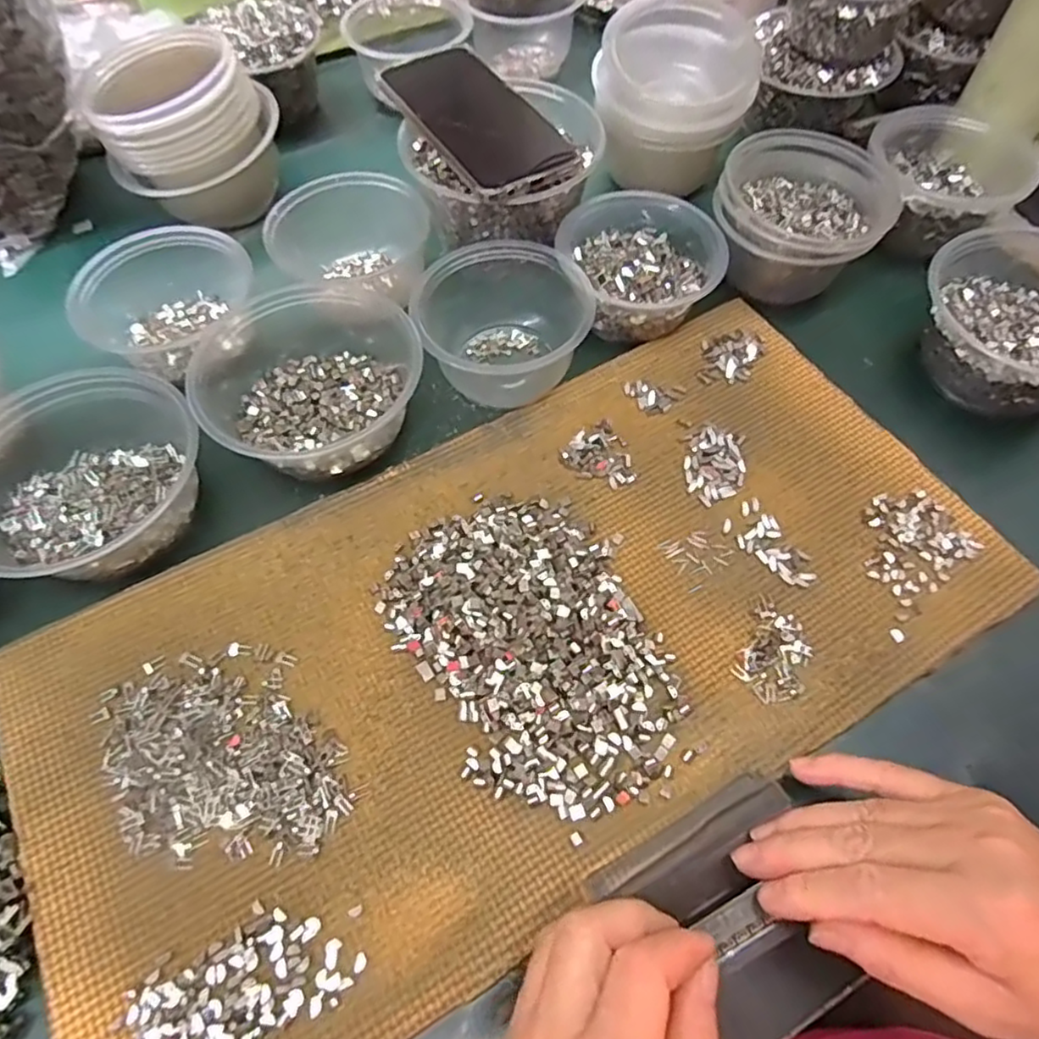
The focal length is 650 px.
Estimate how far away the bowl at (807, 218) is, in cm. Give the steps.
Edges: (712, 209), (902, 209)
True span ≈ 13.7 cm
Span in pixels = 902 − 712 = 190 px
Distance = focal length × true span / span in pixels = 650 × 13.7 / 190 = 46.9 cm
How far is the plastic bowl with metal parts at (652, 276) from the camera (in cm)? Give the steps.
Edges: (555, 248), (728, 248)
True span ≈ 12.4 cm
Span in pixels = 728 − 555 = 173 px
Distance = focal length × true span / span in pixels = 650 × 12.4 / 173 = 46.6 cm
